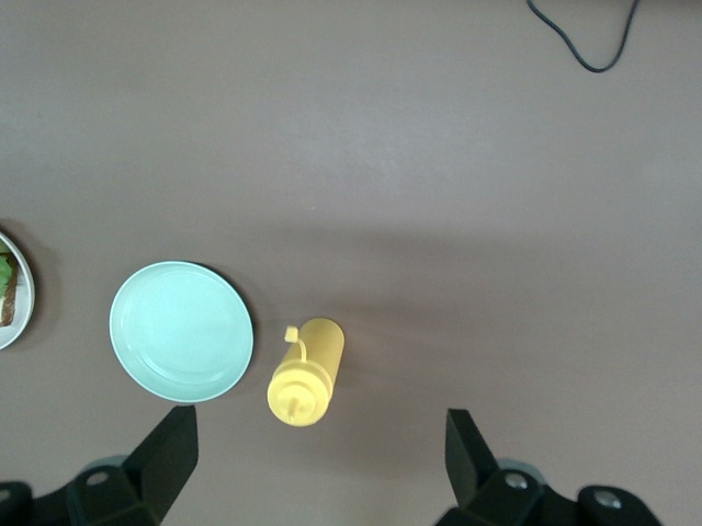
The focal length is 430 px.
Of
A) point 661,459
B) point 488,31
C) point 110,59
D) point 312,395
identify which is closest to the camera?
point 312,395

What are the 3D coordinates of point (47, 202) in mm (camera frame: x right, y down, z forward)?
(-414, -85, 569)

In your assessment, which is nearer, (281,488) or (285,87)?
(285,87)

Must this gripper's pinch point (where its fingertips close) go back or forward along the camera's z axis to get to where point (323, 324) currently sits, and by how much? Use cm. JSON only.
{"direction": "forward", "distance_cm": 38.1}

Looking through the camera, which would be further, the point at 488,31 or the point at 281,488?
the point at 281,488

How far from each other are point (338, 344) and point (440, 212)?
0.686 feet

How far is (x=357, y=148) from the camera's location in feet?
1.73

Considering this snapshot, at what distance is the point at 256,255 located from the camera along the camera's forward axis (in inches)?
22.10

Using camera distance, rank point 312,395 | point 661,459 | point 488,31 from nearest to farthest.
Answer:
point 312,395 < point 488,31 < point 661,459

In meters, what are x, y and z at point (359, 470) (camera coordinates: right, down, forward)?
(0.008, 0.298, 0.610)

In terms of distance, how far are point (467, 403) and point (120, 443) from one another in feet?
1.69

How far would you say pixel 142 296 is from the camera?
568mm

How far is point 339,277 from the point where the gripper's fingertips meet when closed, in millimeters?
397

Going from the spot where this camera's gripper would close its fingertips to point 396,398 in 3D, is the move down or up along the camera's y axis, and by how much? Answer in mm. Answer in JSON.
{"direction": "down", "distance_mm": 124}

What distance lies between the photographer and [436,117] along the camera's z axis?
0.51 m

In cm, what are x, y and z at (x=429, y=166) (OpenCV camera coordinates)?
(9.4, -12.2, 52.5)

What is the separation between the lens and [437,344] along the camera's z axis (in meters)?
0.56

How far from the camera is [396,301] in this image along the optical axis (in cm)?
55.9

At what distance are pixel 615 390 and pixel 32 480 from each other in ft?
2.85

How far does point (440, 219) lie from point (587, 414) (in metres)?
0.33

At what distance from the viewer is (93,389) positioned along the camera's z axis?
2.025ft

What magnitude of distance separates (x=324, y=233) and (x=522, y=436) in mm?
389

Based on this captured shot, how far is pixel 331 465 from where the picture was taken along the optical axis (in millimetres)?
612

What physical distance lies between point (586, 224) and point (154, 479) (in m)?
0.54

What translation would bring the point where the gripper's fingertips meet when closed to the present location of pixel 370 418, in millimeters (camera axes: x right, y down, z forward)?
(34, 155, 429)

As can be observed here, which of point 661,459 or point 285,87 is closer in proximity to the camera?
point 285,87

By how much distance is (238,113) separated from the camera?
52.9 cm
